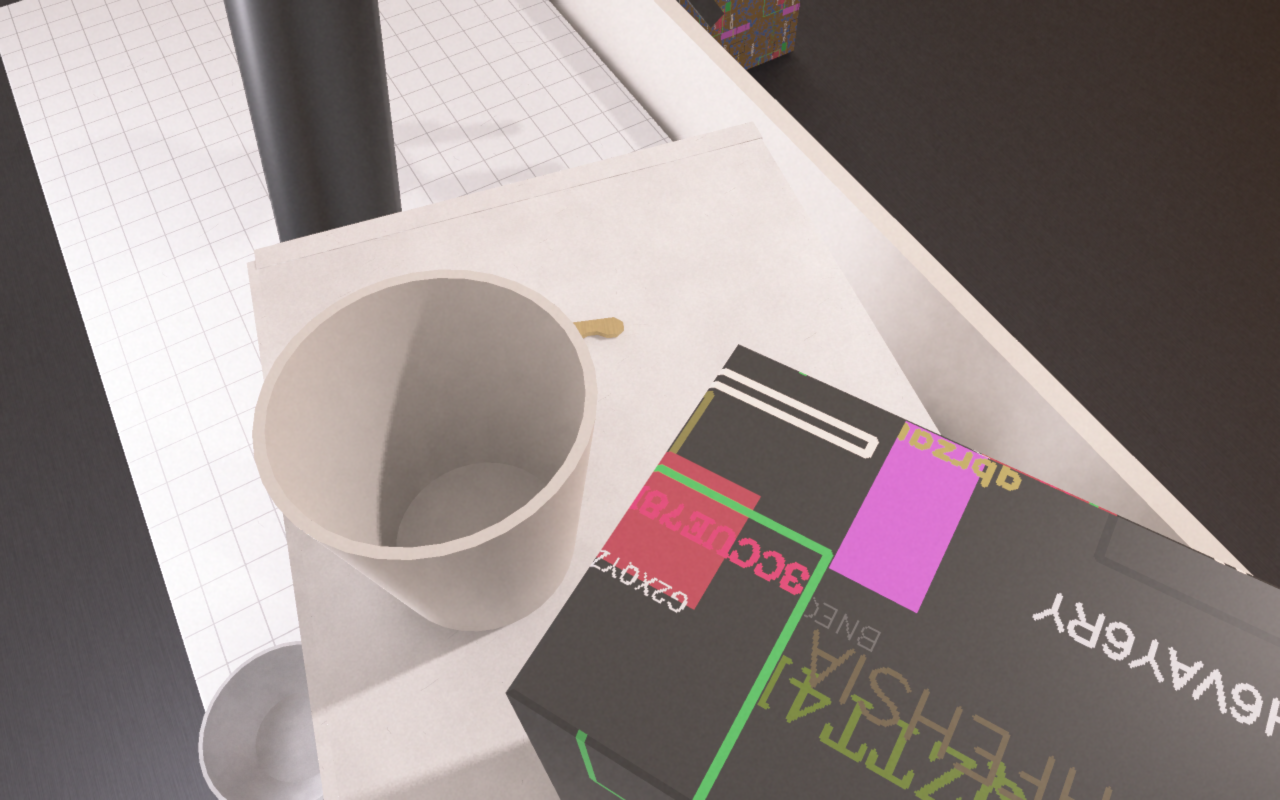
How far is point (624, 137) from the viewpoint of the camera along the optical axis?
1.104 meters

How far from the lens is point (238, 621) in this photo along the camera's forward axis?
0.793m

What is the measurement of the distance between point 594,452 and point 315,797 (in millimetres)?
515

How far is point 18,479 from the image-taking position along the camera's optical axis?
5.462 feet

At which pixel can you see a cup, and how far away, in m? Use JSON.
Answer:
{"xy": [436, 441], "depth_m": 0.298}

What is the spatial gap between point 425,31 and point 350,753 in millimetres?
1136

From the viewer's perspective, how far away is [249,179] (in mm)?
1083

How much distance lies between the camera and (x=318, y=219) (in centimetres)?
53.2

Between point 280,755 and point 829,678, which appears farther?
point 280,755

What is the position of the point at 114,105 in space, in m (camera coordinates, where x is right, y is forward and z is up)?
(-0.647, 1.161, 0.362)

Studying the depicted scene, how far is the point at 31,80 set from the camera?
119.2 cm

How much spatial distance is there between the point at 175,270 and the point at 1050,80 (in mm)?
1939

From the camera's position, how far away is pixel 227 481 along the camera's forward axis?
0.867 meters

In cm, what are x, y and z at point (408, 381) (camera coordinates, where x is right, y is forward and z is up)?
(-6.8, 27.6, 0.5)

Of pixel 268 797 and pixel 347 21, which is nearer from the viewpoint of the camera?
pixel 347 21

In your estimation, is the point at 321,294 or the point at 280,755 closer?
the point at 321,294

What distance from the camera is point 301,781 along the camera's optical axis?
717 millimetres

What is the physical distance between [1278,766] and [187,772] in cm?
156.1
